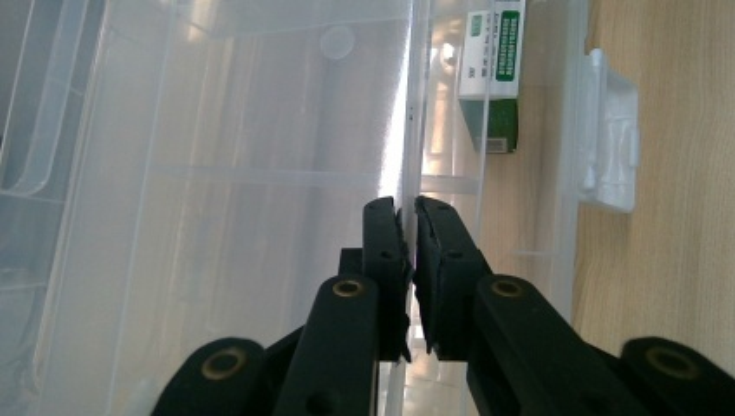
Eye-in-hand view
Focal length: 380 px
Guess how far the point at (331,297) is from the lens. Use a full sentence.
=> The camera's distance to the point at (331,297) comes out to 7.1 cm.
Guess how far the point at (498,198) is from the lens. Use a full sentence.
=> The camera's distance to the point at (498,198) comes out to 26.5 cm.
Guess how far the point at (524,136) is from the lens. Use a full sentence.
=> The camera's distance to the point at (524,136) comes out to 26.5 cm.
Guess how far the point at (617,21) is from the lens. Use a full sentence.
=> The camera's distance to the point at (617,21) comes out to 25.4 cm.
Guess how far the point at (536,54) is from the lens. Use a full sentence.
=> The camera's distance to the point at (536,54) comes out to 26.9 cm.
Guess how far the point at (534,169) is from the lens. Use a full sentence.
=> The camera's distance to the point at (534,169) comes out to 26.0 cm.
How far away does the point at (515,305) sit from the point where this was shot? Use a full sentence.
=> Measured from the camera, the point at (515,305) is 6.7 cm away.
